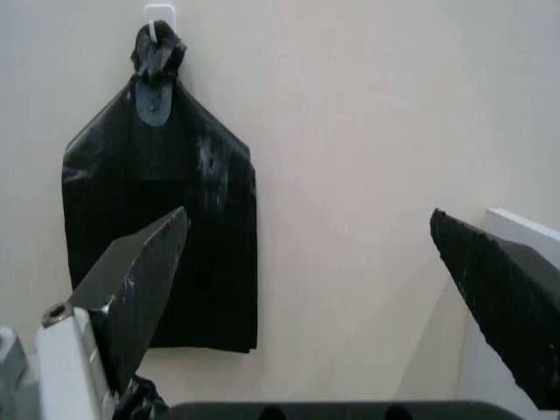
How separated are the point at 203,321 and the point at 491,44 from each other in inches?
23.10

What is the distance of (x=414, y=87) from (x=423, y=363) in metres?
0.387

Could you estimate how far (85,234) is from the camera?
46.5cm

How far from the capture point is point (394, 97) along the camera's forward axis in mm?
463

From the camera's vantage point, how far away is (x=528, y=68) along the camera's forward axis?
1.481ft

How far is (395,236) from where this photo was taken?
50.3 cm

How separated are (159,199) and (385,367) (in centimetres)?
47.7

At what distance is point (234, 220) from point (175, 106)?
6.46 inches

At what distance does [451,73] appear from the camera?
45.4cm

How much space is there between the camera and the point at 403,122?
1.540 ft

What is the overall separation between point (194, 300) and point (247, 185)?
0.177 m

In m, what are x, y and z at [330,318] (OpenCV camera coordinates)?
(0.103, 0.148, 0.530)

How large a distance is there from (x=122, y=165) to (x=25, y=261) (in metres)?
0.257

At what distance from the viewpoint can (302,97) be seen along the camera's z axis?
0.465 m

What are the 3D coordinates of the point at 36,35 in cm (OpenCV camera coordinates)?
(-38.7, -21.5, 45.7)

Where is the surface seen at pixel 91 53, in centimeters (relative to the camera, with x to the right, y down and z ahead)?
(-30.0, -19.4, 46.1)

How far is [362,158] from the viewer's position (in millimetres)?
480

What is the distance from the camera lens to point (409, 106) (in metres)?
0.465
